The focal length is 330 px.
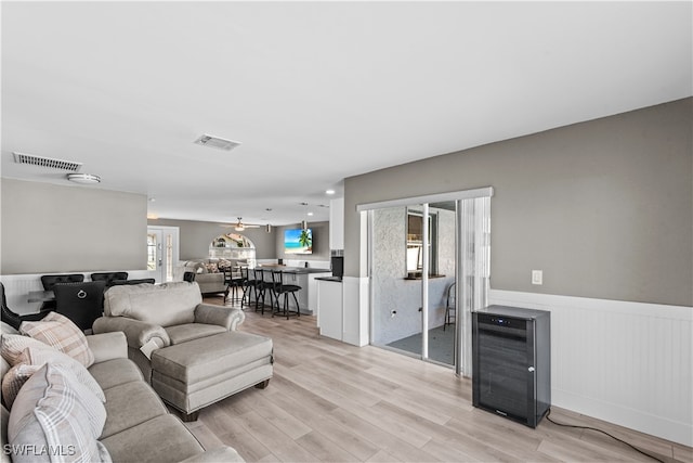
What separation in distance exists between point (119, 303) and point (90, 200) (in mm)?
3473

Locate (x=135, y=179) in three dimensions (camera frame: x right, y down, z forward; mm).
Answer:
(-3191, -787, 5031)

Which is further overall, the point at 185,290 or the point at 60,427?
the point at 185,290

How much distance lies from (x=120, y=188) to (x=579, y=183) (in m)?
6.59

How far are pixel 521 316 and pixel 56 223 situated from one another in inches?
266

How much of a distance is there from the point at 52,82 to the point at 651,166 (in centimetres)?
419

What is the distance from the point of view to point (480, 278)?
3.44m

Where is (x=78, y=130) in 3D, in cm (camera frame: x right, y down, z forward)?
(-238, -89, 294)

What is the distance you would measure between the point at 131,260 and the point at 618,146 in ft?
23.7

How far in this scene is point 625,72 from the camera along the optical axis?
2.02 meters

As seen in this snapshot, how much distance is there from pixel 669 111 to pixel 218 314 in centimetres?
431

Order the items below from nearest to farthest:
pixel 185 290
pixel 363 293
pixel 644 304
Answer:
pixel 644 304 → pixel 185 290 → pixel 363 293

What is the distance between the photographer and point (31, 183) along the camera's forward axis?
5.19 meters

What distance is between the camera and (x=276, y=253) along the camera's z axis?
47.1 feet

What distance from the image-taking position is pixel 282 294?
718 cm

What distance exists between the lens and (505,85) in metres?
2.17

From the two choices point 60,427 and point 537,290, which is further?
point 537,290

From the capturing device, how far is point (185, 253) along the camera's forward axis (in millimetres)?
11609

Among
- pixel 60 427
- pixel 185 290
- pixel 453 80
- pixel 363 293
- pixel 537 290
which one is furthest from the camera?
pixel 363 293

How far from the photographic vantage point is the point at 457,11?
149cm

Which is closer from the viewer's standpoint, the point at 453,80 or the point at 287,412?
the point at 453,80

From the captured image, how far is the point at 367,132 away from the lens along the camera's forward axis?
9.97 ft

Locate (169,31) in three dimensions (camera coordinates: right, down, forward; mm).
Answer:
(-861, -969, 1615)
